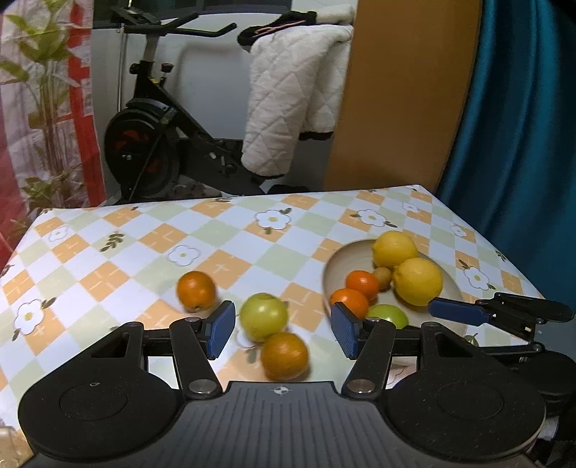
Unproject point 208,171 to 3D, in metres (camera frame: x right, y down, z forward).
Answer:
(-0.313, -0.309, 1.098)

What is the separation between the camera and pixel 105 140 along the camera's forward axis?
1050 millimetres

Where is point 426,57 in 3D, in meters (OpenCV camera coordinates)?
(0.338, -0.435, 0.448)

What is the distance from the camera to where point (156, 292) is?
0.937 feet

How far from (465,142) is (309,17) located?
23.75 inches

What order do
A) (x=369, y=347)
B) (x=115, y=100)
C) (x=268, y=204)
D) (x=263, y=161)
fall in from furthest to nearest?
(x=115, y=100)
(x=263, y=161)
(x=268, y=204)
(x=369, y=347)

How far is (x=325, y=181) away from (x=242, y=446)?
2.371 ft

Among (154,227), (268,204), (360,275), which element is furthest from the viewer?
(268,204)

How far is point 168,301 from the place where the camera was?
27.9 cm

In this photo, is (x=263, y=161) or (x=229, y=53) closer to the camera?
(x=263, y=161)

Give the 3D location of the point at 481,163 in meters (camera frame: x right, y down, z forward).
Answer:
(0.515, -0.205, 0.531)

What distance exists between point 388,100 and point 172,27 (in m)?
0.692

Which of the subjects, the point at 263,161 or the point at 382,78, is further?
the point at 263,161

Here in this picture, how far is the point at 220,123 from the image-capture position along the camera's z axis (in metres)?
1.233

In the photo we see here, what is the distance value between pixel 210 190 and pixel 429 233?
1152 millimetres

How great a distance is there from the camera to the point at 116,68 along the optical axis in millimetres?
1004

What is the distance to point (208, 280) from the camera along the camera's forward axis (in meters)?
0.268

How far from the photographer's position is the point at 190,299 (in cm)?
25.2

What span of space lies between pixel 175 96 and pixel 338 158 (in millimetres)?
1015

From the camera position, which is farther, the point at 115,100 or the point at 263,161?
the point at 115,100

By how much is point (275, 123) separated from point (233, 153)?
301mm

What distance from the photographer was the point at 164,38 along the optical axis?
96.3 centimetres

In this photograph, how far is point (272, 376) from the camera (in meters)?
0.226
